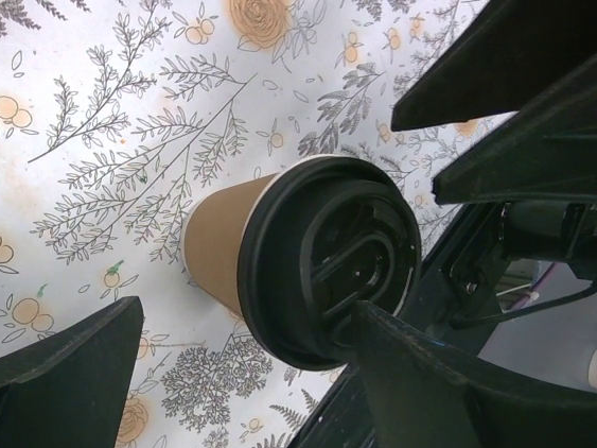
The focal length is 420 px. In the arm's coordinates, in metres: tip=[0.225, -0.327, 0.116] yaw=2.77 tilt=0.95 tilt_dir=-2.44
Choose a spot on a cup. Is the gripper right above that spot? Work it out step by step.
Cup: pixel (221, 255)
Going straight down, the gripper lands at: (243, 308)
Error right in the image ≈ 0.003 m
Error up in the image ≈ 0.017 m
Image right, in the arm's axes = (cos(yaw), sin(yaw)) = (cos(2.77), sin(2.77)) = (-0.932, 0.363)
Image up, in the arm's axes = (-sin(yaw), cos(yaw)) = (-0.363, -0.932)
Move = error right · image right + error up · image up = 0.003 · (-0.932, 0.363) + 0.017 · (-0.363, -0.932) = (-0.009, -0.015) m
Target = tip + move = (0.225, -0.327) + (-0.009, -0.015) = (0.216, -0.342) m
Distance to move = √((-0.009)² + (-0.015)²) = 0.017 m
Lined up (within 0.02 m)? 0.017 < 0.02, so yes
